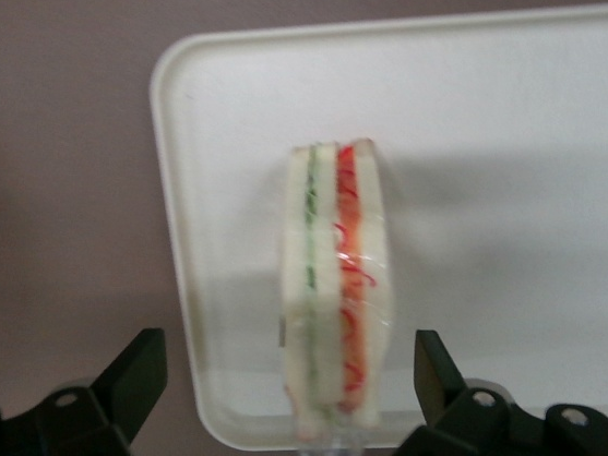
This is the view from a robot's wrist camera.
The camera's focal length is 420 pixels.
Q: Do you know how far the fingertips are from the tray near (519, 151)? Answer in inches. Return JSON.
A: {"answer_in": 6.6}
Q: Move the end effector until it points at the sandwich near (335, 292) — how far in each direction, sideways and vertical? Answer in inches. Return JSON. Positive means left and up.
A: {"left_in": -0.7, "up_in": 0.5}
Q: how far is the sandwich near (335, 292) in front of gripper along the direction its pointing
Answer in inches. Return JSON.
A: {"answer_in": 0.5}
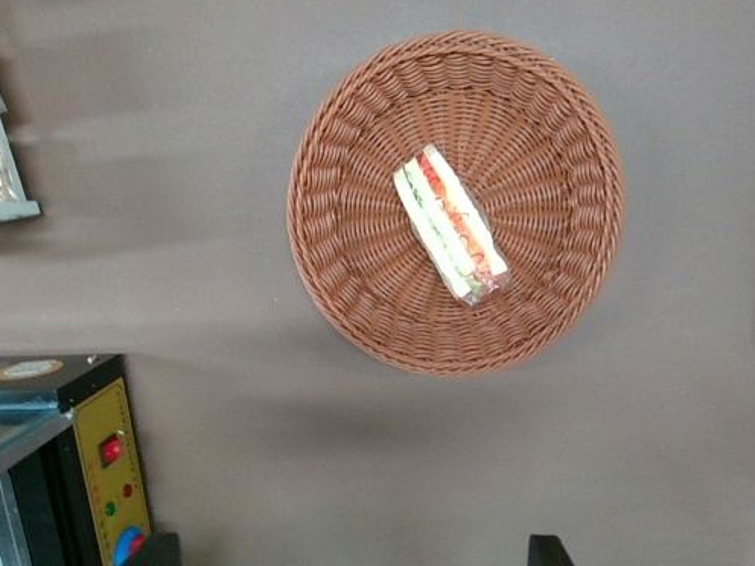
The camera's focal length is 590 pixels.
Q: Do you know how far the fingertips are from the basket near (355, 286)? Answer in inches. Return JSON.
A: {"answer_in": 17.0}
